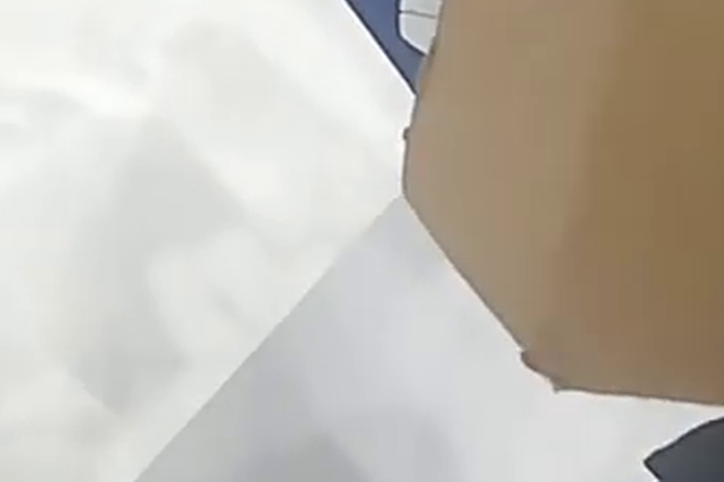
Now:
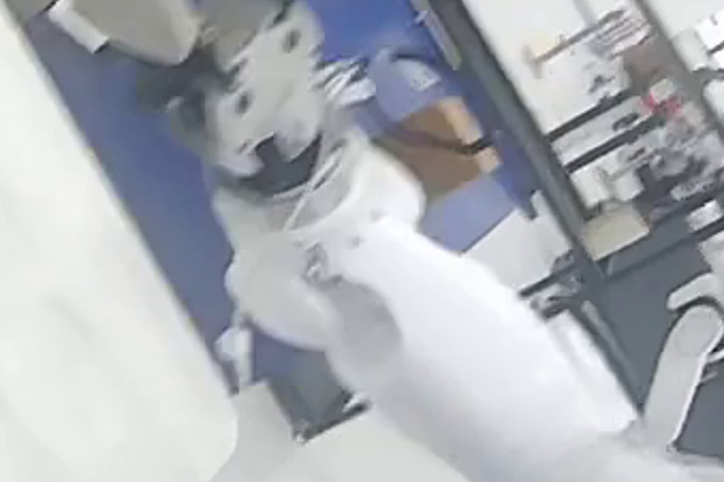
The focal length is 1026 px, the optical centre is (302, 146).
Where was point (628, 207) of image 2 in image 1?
out of view
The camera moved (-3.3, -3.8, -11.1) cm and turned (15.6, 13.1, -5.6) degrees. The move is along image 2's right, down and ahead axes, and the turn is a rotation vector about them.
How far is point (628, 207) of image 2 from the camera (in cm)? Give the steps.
In image 1: out of view, so can't triangulate
Depth by eye ≈ 204.4 cm
